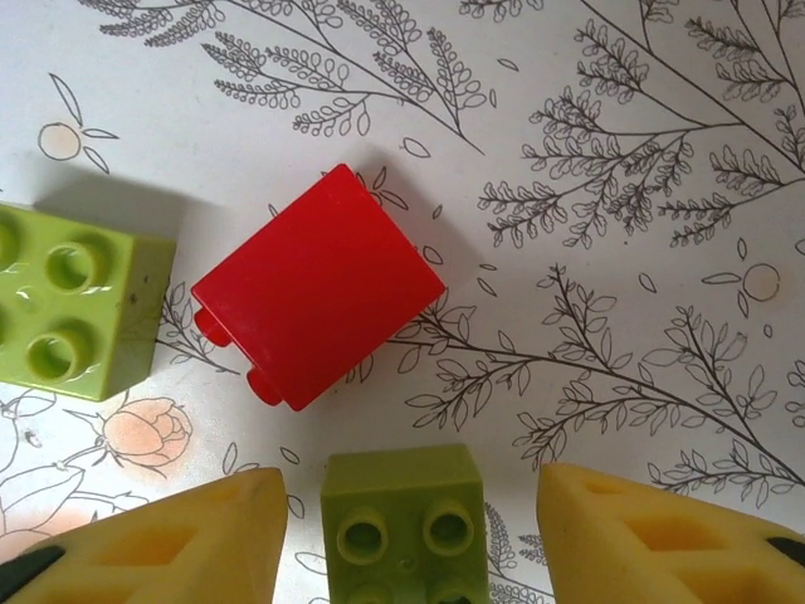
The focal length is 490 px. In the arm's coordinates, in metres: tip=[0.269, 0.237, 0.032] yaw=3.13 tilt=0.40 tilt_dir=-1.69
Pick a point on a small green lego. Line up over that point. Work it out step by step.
Small green lego: pixel (403, 522)
Going straight down, the gripper lands at: (412, 488)
Gap right in the image ≈ -0.002 m
Gap up in the image ≈ -0.006 m
Image right, in the arm's axes = (cos(yaw), sin(yaw)) = (cos(3.13), sin(3.13)) = (-1.000, 0.012)
Image up, in the arm's axes = (-sin(yaw), cos(yaw)) = (-0.012, -1.000)
Move = gap right × image right + gap up × image up = -0.002 × (-1.000, 0.012) + (-0.006) × (-0.012, -1.000) = (0.002, 0.006) m
New position = tip + move = (0.269, 0.237) + (0.002, 0.006) = (0.271, 0.243) m
Distance to move = √(0.002² + 0.006²) = 0.006 m
Lined up to begin with (within 0.02 m)? 0.006 < 0.02, so yes
